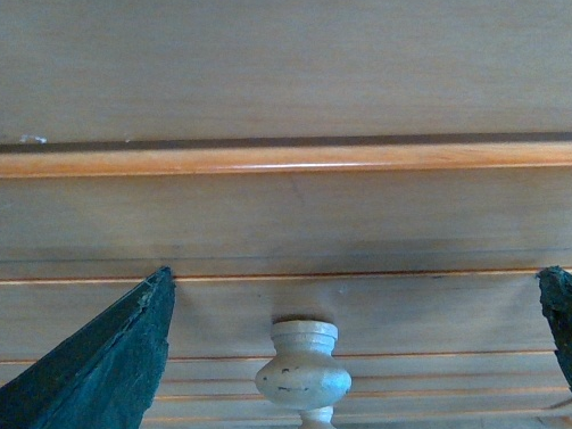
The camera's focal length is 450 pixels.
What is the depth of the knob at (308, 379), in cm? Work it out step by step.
True size: about 2.4 cm
Edges: (259, 369), (350, 388)
Apparent size = sqrt((350 - 259)^2 + (388 - 369)^2) = 93 px
Depth = focal length * true size / apparent size = 450 * 2.4 / 93 = 11.6 cm
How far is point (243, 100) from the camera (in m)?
0.062
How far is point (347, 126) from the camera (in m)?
0.065
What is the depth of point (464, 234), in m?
0.085
